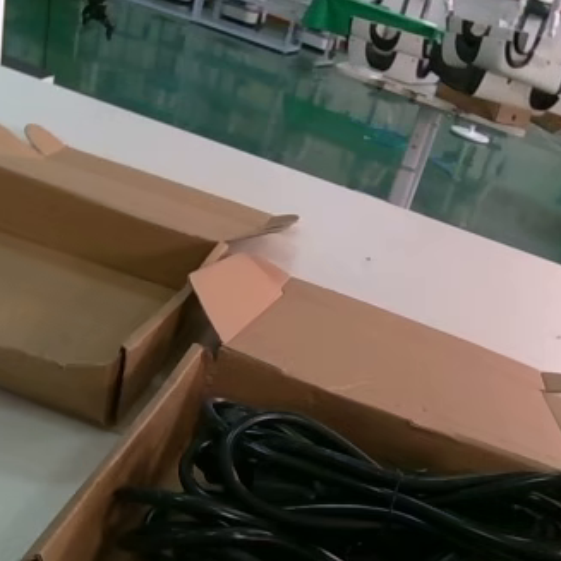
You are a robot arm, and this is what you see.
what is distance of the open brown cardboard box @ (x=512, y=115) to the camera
168.9cm
